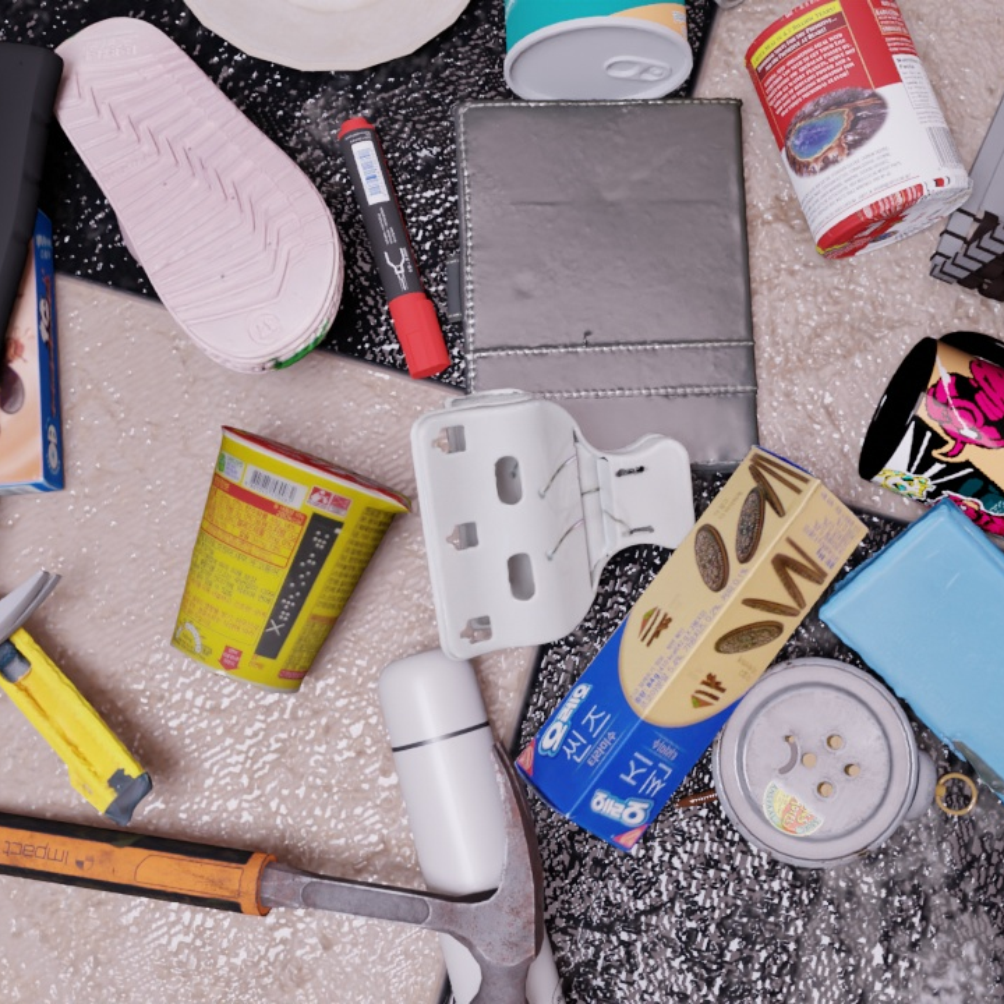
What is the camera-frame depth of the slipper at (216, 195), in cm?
67.2
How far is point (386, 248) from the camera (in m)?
0.684
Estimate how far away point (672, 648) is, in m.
0.613
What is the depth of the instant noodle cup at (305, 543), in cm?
64.0
